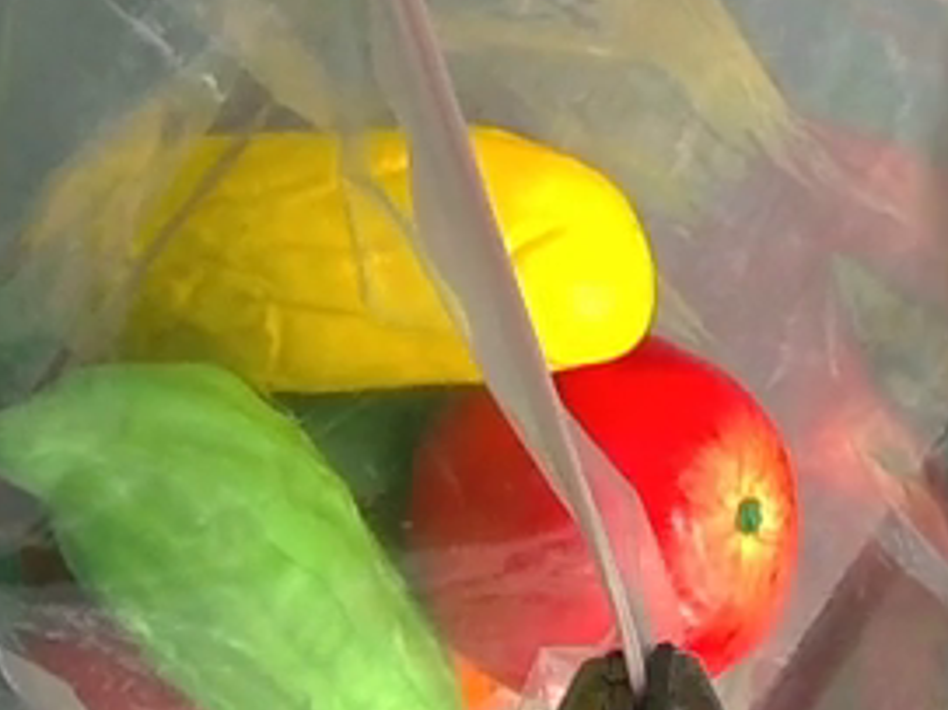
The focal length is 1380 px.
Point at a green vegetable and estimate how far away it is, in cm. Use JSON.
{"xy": [197, 505], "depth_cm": 21.9}
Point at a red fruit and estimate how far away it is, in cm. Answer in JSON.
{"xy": [711, 442], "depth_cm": 26.9}
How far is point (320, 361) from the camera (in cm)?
24.4
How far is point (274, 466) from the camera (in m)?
0.227
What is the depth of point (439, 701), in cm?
24.1
